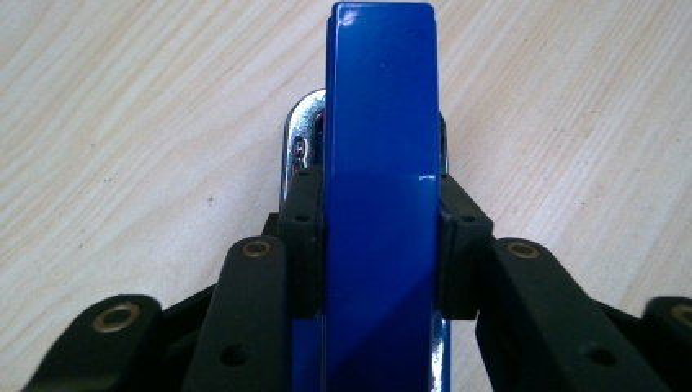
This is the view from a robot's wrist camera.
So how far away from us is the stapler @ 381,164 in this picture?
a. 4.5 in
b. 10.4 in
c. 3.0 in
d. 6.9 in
c.
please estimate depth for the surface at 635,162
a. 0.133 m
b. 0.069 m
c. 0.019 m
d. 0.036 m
a.
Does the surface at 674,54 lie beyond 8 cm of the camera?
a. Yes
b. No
a.
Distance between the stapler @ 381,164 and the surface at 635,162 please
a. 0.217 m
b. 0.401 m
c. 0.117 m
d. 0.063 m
c.
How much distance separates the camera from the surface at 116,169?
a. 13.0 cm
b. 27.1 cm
a.
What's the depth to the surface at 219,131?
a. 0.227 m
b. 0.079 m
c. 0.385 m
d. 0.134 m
d.
